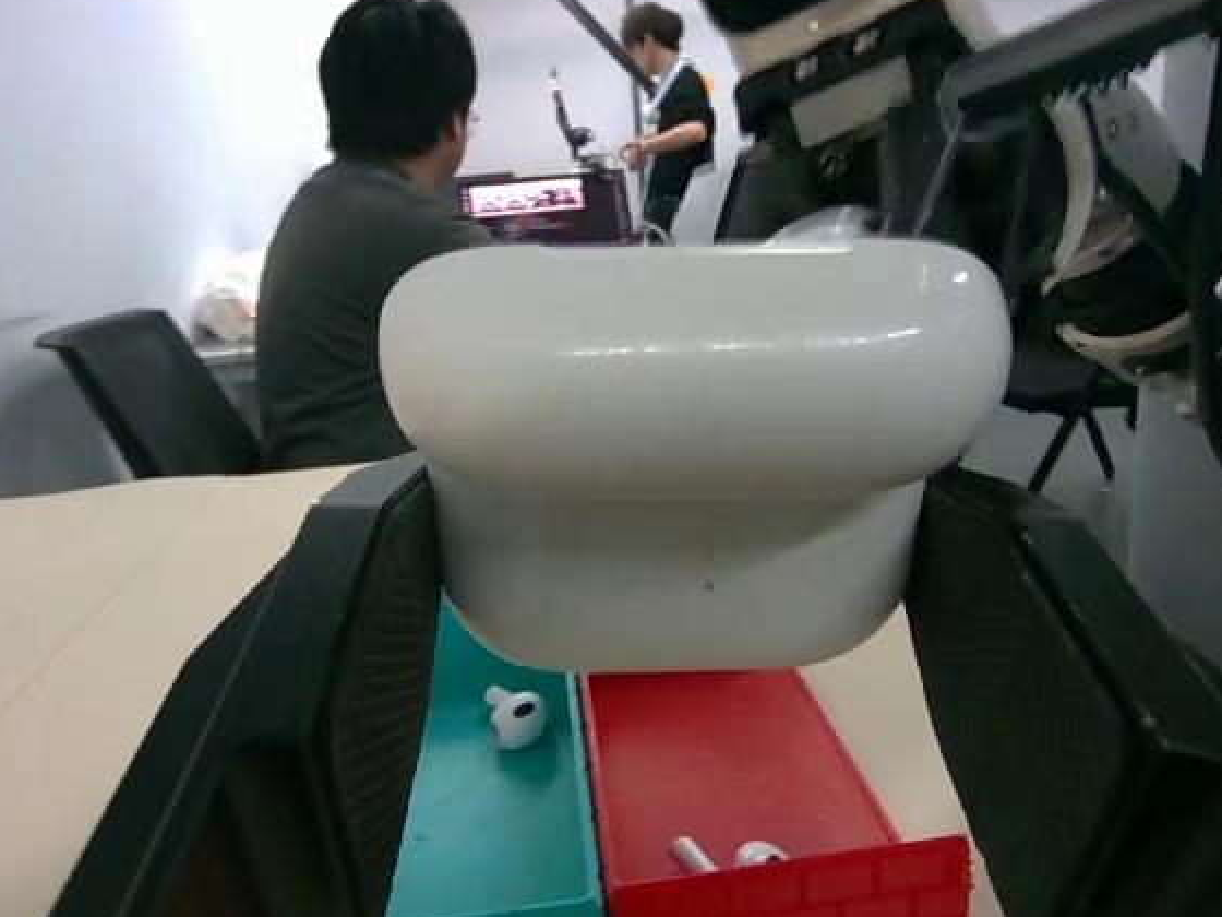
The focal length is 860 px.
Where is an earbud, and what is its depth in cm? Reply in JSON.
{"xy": [518, 715], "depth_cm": 32.4}
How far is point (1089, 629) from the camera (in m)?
0.063
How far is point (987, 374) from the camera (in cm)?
7.5
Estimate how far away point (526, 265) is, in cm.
8.1
